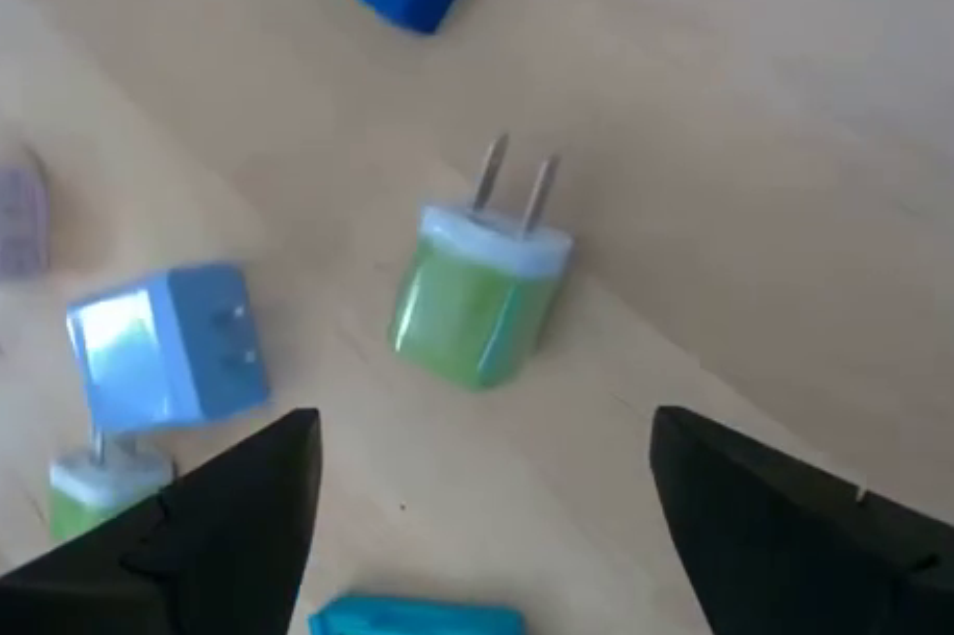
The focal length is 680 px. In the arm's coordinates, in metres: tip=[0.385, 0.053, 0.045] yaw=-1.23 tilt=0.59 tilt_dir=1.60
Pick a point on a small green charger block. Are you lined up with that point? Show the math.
Small green charger block: pixel (490, 261)
Where the gripper would land: (606, 366)
Gap right in the picture ≈ -0.016 m
Gap up in the picture ≈ 0.025 m
Picture right, in the arm's axes = (cos(yaw), sin(yaw)) = (cos(-1.23), sin(-1.23)) = (0.334, -0.942)
Picture up, in the arm's axes = (-sin(yaw), cos(yaw)) = (0.942, 0.334)
Move = gap right * picture right + gap up * picture up = -0.016 * (0.334, -0.942) + 0.025 * (0.942, 0.334) = (0.018, 0.023) m
Target = tip + move = (0.385, 0.053) + (0.018, 0.023) = (0.403, 0.076) m
Length of the move = sqrt(0.018^2 + 0.023^2) = 0.029 m
Lined up (within 0.02 m)? 0.029 >= 0.02, so no
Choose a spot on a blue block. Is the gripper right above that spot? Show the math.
Blue block: pixel (163, 329)
Where the gripper would land: (606, 366)
Gap right in the picture ≈ -0.118 m
Gap up in the picture ≈ 0.000 m
Picture right, in the arm's axes = (cos(yaw), sin(yaw)) = (cos(-1.23), sin(-1.23)) = (0.334, -0.942)
Picture up, in the arm's axes = (-sin(yaw), cos(yaw)) = (0.942, 0.334)
Move = gap right * picture right + gap up * picture up = -0.118 * (0.334, -0.942) + 0.000 * (0.942, 0.334) = (-0.039, 0.111) m
Target = tip + move = (0.385, 0.053) + (-0.039, 0.111) = (0.346, 0.164) m
Length of the move = sqrt((-0.039)^2 + 0.111^2) = 0.118 m
Lined up (within 0.02 m)? 0.118 >= 0.02, so no
